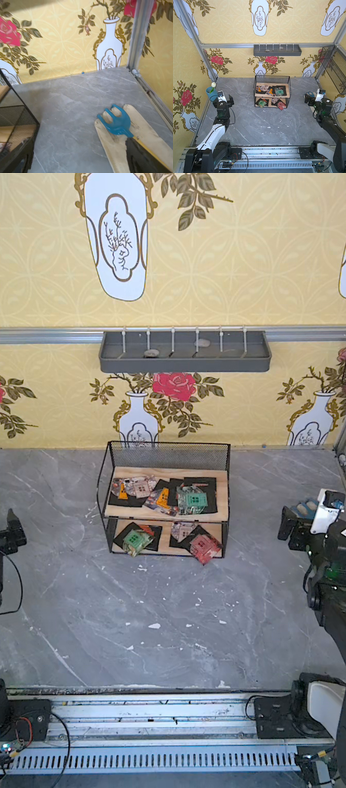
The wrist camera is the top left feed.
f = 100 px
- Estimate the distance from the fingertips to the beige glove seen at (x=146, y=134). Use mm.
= 235
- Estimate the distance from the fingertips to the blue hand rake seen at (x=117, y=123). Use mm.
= 202
